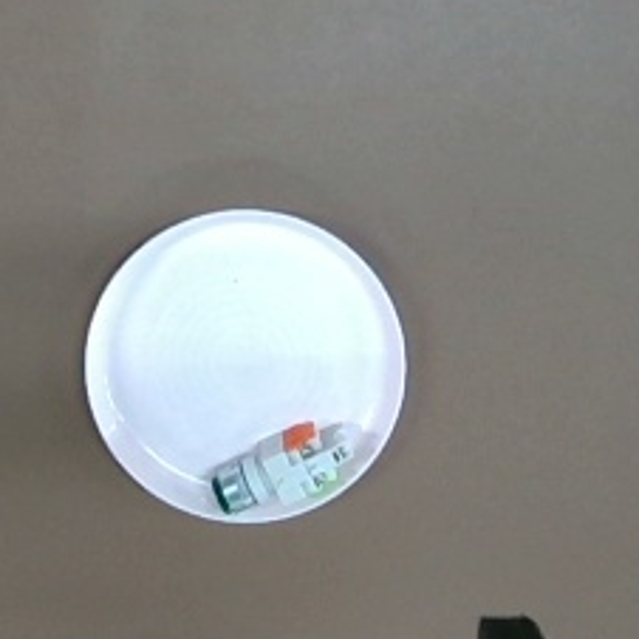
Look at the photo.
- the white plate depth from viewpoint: 64 centimetres
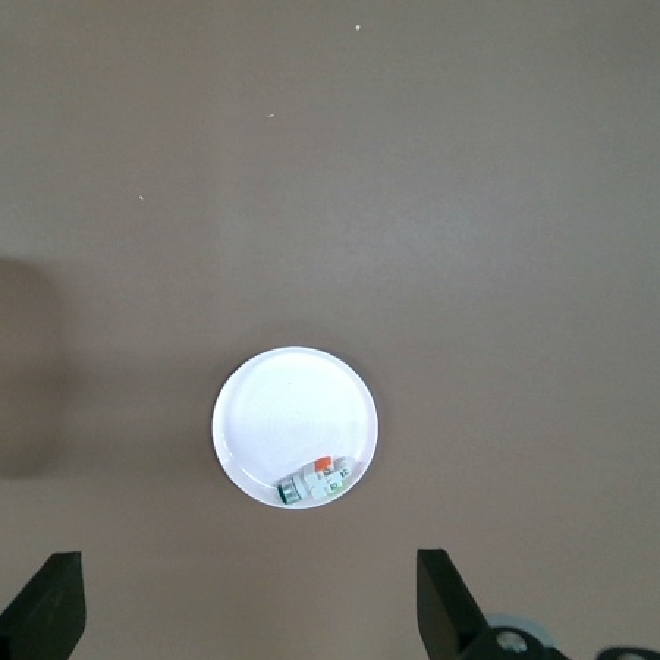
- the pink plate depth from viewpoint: 64 centimetres
